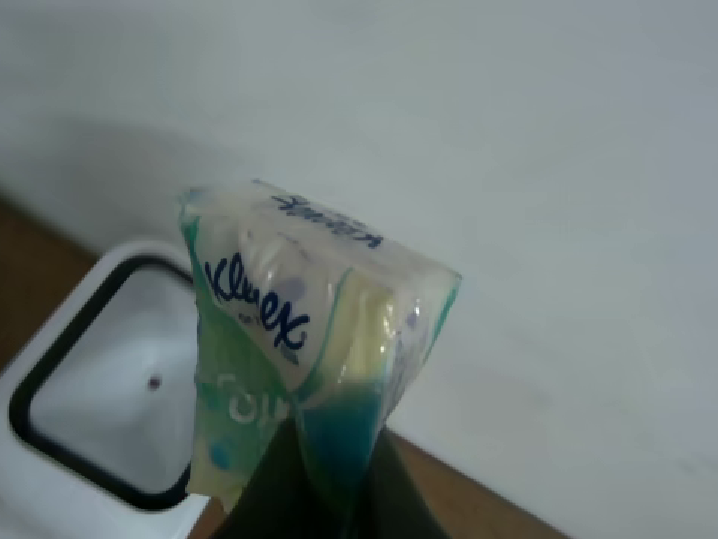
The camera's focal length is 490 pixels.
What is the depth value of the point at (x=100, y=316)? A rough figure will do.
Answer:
7 inches.
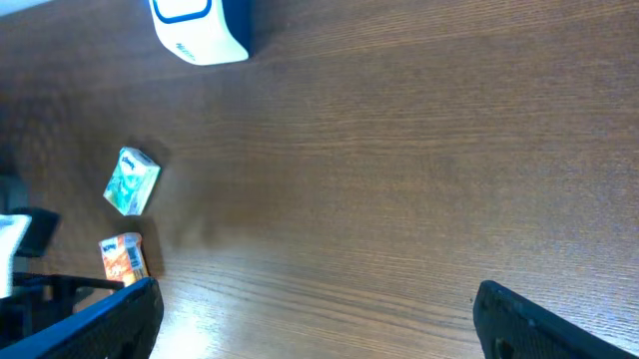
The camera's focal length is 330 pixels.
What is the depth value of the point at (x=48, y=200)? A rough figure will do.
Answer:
20 inches.
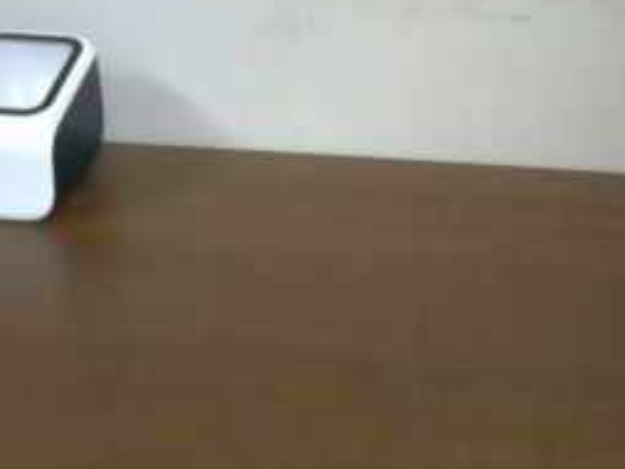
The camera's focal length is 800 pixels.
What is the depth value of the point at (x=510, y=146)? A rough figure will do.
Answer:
24 inches.
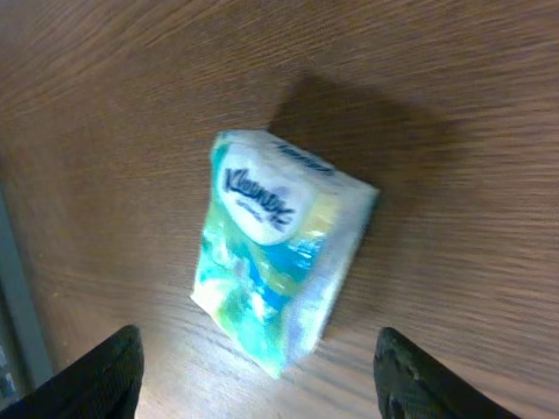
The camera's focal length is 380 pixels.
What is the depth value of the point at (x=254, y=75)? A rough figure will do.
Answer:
6 inches.
